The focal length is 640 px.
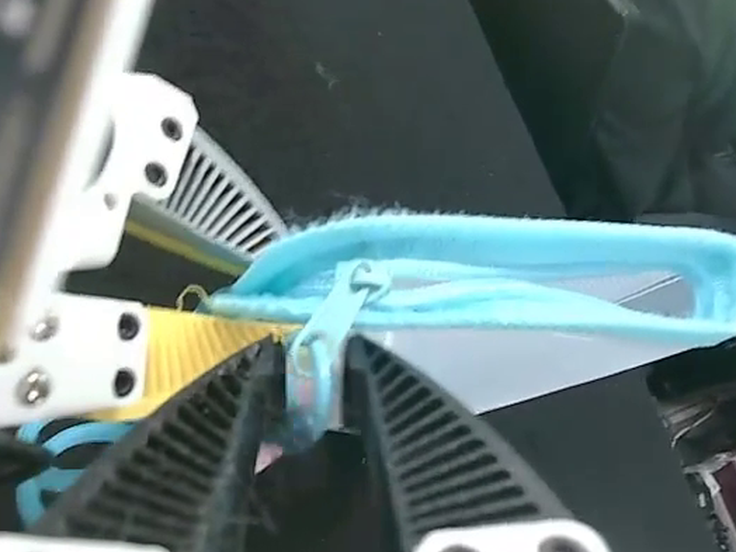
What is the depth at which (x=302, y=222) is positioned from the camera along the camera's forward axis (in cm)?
37.1

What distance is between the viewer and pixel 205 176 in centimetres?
17.1

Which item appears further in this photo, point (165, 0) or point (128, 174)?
point (165, 0)

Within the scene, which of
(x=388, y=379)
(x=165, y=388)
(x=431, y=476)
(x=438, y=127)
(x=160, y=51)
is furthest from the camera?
(x=438, y=127)

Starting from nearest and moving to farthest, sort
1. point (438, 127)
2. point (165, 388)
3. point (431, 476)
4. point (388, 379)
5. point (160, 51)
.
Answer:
point (431, 476), point (388, 379), point (165, 388), point (160, 51), point (438, 127)

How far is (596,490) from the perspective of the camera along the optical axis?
429 mm

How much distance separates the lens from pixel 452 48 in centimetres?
52.0

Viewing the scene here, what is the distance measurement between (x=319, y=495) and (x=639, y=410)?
28.3 centimetres

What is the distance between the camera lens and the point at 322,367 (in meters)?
0.129

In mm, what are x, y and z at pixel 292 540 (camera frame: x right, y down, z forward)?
(-35, 124, 303)

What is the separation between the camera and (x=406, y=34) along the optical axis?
0.492 metres

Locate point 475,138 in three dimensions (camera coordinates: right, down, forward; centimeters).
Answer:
(8.3, -10.6, 49.2)

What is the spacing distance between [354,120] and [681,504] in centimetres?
36.1

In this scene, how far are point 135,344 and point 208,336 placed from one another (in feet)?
0.093

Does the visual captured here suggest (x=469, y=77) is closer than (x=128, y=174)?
No

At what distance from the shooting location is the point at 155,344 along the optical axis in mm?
149

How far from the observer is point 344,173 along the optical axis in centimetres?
40.3

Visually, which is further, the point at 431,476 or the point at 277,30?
the point at 277,30

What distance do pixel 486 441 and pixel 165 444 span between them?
49mm

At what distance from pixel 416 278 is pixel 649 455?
394mm

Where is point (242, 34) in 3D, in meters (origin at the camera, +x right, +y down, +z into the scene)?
(-0.080, -0.154, 0.400)

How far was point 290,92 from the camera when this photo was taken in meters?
0.404

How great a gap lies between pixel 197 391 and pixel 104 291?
0.675 ft
